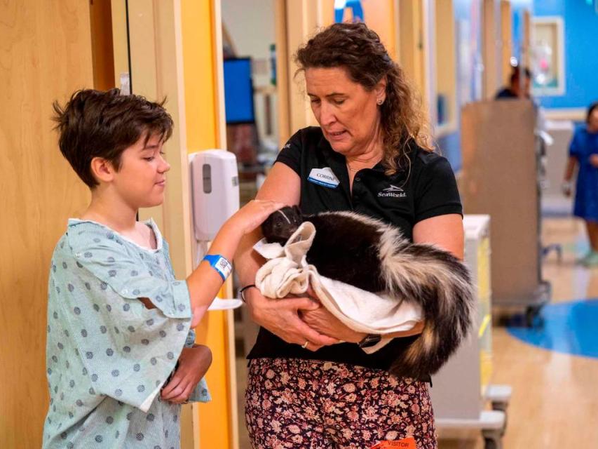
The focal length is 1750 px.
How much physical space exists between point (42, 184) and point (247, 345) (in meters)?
2.64

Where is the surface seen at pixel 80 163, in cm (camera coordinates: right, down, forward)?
(-46, -13, 367)

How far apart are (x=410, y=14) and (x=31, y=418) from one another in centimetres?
656

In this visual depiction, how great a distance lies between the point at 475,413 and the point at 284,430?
4596mm

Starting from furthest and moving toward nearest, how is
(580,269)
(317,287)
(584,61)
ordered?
(584,61) > (580,269) > (317,287)

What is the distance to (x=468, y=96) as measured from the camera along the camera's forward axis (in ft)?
80.1

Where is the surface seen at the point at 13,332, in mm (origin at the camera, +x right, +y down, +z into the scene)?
(-784, 296, 4807)

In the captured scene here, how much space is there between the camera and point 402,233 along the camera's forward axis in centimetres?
377

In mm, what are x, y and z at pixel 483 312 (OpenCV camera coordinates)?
(933, 445, 8866)

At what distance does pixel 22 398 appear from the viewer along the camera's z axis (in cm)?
489

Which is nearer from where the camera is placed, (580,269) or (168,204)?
(168,204)

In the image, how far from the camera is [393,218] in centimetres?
383

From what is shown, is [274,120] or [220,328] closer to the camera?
[220,328]

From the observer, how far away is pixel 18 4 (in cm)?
476

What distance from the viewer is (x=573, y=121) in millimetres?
30613

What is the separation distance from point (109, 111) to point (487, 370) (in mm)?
5682

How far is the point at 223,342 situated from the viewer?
232 inches

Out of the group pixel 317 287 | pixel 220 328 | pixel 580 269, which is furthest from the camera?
pixel 580 269

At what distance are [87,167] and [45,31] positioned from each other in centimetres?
122

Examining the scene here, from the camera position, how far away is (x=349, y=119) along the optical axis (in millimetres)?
3843

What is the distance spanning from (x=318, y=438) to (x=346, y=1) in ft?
18.5

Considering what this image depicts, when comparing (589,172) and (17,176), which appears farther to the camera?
(589,172)

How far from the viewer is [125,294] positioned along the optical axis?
135 inches
